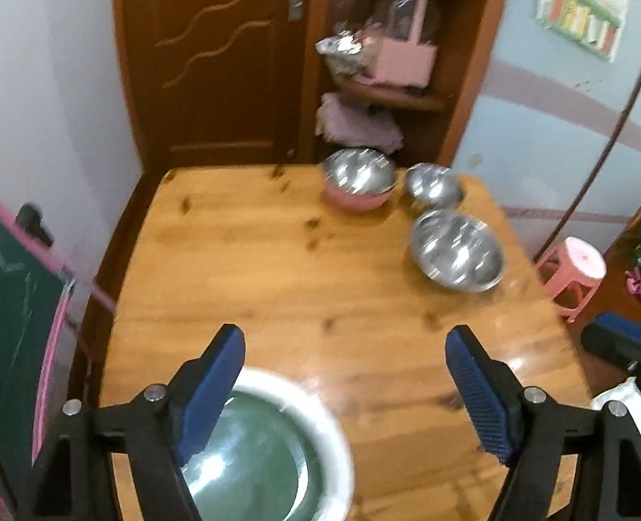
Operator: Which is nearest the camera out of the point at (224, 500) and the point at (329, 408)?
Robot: The point at (224, 500).
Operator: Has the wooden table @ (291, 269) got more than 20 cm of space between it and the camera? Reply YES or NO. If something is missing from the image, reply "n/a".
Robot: YES.
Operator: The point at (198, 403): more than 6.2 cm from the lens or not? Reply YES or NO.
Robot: YES.
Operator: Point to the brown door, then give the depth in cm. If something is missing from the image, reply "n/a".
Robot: (220, 26), 99.6 cm
